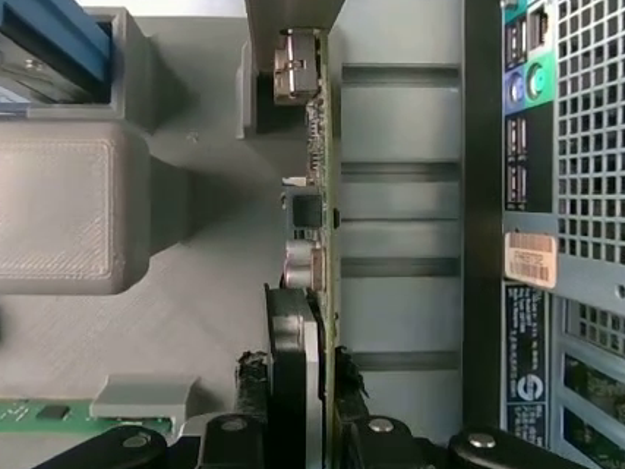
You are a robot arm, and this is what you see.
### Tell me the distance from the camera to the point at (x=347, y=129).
About 241 mm from the camera.

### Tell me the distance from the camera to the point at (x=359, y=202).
About 243 mm from the camera.

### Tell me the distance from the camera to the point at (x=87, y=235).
About 92 mm from the camera.

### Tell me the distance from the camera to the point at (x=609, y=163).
About 165 mm from the camera.

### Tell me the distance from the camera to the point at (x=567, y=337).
About 226 mm from the camera.

